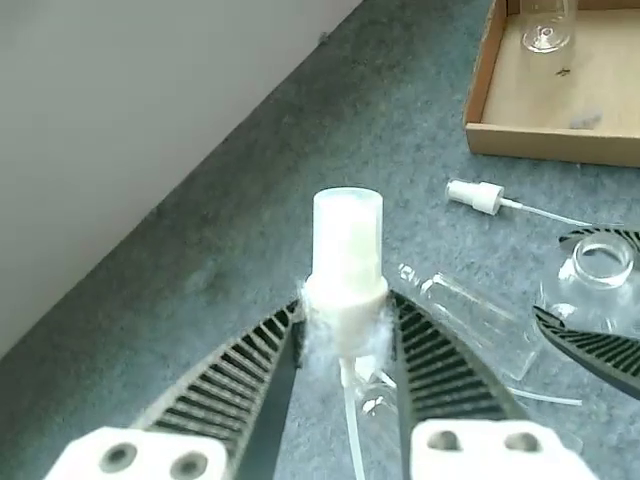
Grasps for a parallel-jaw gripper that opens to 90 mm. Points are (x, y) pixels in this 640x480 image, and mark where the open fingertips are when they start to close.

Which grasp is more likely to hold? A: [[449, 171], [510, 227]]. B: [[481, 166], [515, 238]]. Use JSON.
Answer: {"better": "A", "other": "blocked"}

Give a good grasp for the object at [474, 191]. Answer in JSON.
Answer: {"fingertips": [[481, 227], [507, 183]]}

